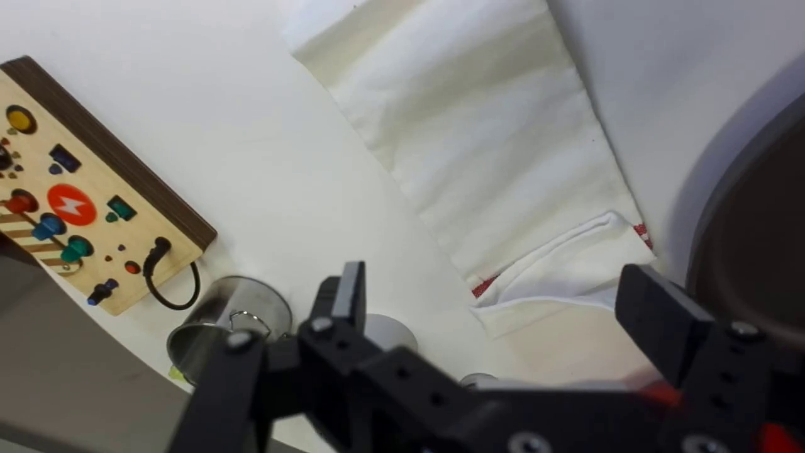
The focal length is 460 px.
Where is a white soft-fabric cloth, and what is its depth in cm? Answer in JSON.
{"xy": [445, 73], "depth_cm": 30.6}
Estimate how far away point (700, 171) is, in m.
0.32
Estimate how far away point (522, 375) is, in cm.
45.8
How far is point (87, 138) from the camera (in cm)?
35.6
